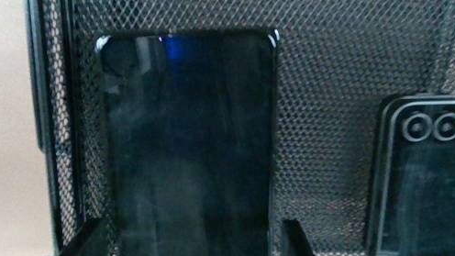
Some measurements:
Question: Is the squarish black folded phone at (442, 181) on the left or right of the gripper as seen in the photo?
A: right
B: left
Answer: A

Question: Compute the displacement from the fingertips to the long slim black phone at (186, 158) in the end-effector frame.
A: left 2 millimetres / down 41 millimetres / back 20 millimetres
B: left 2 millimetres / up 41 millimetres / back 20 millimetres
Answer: B

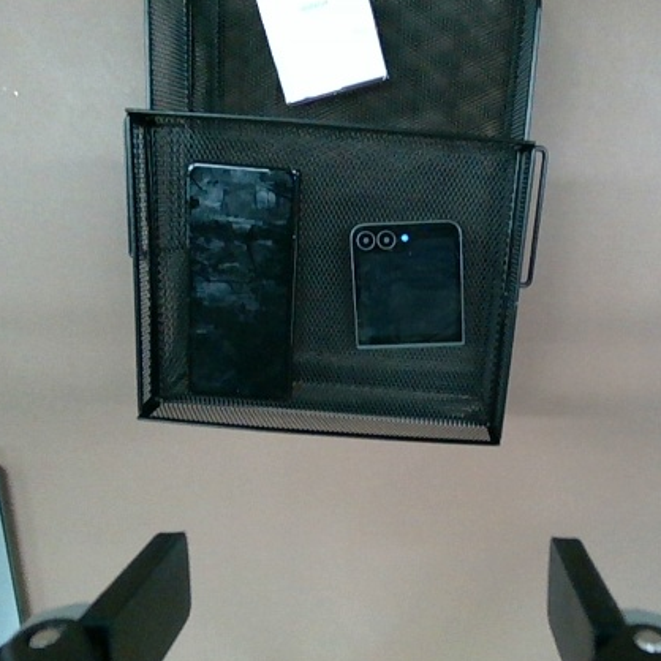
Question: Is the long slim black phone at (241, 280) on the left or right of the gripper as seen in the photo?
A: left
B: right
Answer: A

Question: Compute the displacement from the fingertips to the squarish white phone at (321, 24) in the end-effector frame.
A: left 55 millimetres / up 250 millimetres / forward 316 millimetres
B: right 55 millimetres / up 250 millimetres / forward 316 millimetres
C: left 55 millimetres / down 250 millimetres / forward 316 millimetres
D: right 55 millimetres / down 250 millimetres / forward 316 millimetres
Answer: A

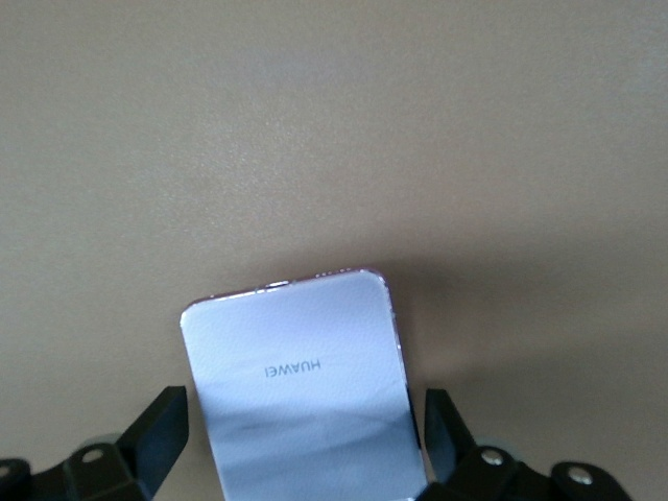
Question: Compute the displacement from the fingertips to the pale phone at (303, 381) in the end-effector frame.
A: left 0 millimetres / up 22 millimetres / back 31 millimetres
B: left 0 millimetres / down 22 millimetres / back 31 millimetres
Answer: A

